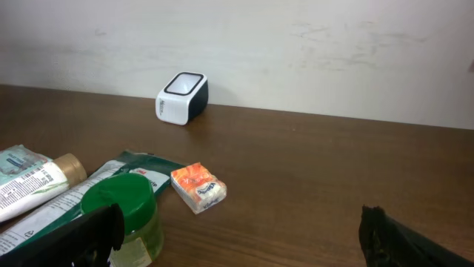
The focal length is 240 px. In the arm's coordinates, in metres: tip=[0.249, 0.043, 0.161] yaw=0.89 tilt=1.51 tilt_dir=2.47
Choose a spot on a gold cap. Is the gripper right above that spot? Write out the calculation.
Gold cap: at (68, 163)
Going straight down, the gripper lands: below the picture
Offset right in the picture ≈ -0.246 m
Offset up in the picture ≈ 0.214 m
Picture right, in the arm's axes = (cos(yaw), sin(yaw)) = (cos(0.89), sin(0.89)) = (0.629, 0.777)
Picture up, in the arm's axes = (-sin(yaw), cos(yaw)) = (-0.777, 0.629)
Move = offset right × picture right + offset up × picture up = -0.246 × (0.629, 0.777) + 0.214 × (-0.777, 0.629) = (-0.321, -0.057) m
Goal = tip + move = (0.249, 0.043) + (-0.321, -0.057) = (-0.072, -0.014) m
Length of the move = √((-0.321)² + (-0.057)²) = 0.326 m
Lined up (within 0.02 m)? 0.326 ≥ 0.02, so no
